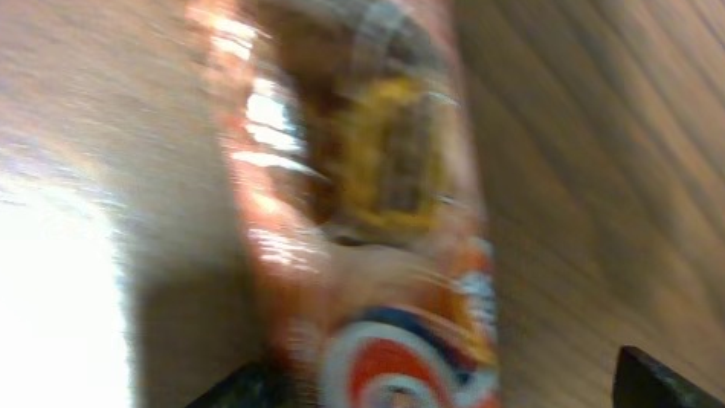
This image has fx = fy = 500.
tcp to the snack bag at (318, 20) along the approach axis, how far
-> 0.9 centimetres
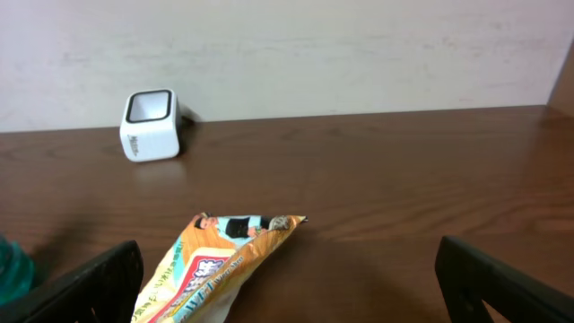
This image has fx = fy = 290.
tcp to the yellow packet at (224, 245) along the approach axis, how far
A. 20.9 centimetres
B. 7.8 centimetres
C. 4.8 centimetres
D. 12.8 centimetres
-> D. 12.8 centimetres
